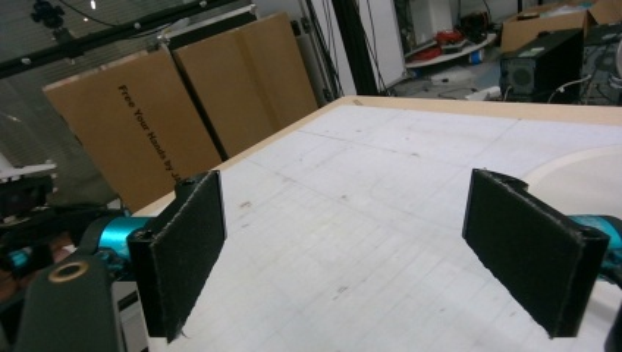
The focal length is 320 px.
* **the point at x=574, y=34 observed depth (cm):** 142
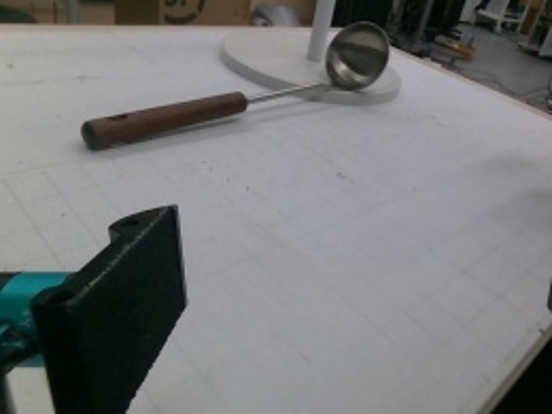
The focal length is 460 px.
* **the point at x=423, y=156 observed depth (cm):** 38
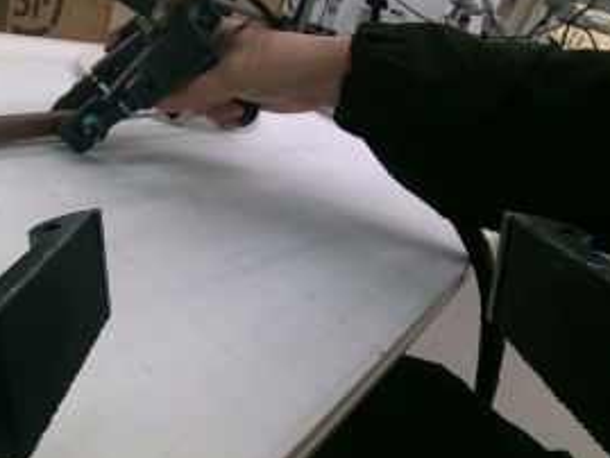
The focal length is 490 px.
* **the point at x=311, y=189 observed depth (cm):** 45
